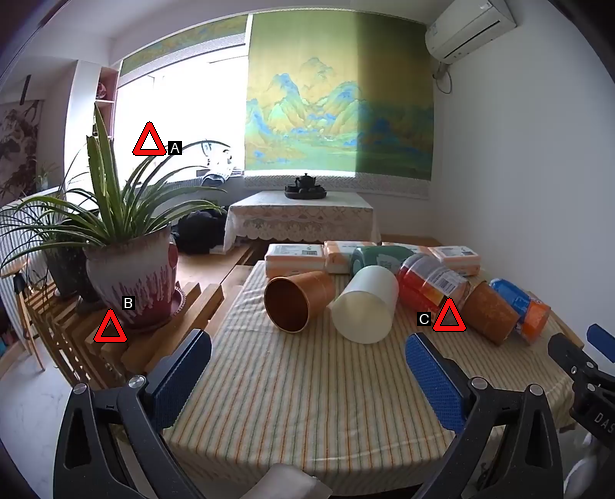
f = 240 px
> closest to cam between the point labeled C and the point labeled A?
The point labeled C.
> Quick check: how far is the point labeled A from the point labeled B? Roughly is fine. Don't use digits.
Ninety-four inches.
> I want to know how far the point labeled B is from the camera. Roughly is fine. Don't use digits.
Eleven inches.
